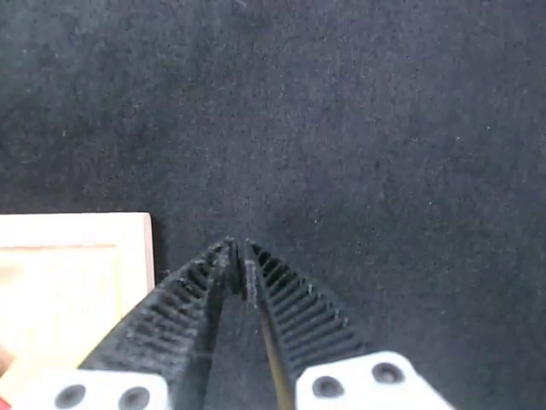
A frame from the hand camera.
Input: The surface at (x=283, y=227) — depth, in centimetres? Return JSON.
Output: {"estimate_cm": 14.5}
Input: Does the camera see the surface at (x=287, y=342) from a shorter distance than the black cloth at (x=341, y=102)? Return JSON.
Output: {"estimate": true}
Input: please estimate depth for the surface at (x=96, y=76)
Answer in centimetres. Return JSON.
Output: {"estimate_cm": 14.0}
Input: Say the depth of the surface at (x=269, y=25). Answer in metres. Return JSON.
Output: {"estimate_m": 0.139}
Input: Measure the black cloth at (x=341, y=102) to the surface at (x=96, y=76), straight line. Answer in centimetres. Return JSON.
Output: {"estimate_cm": 8.9}
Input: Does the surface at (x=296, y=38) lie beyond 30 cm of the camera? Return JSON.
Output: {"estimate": false}
